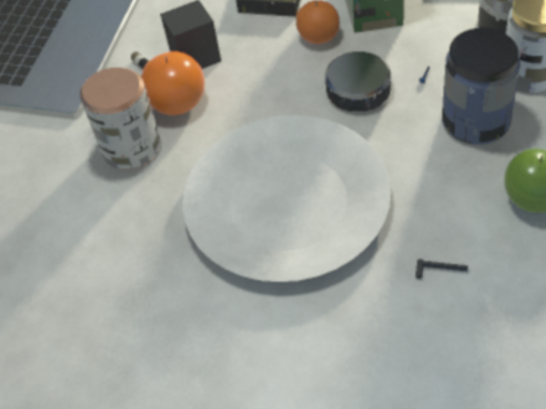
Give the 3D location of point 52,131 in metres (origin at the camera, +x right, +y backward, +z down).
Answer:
(-0.281, -1.177, -0.095)

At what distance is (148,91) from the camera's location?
112.7cm

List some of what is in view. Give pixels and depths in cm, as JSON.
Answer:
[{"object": "jar", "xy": [480, 85], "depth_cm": 100.8}, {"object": "can", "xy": [358, 81], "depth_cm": 112.9}, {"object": "plate", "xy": [286, 198], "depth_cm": 106.9}]

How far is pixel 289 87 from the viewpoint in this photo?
118.3cm

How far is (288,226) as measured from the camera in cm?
104.5

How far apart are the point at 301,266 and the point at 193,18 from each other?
0.380m

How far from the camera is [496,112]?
1042mm

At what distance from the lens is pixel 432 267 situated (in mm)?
992

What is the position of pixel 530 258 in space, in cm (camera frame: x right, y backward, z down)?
(28.8, -98.9, 6.1)

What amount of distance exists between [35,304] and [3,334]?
0.046m

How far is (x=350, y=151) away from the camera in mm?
1089

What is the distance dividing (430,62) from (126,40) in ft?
1.388

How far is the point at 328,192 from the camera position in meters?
1.068

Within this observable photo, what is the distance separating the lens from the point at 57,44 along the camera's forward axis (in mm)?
1256
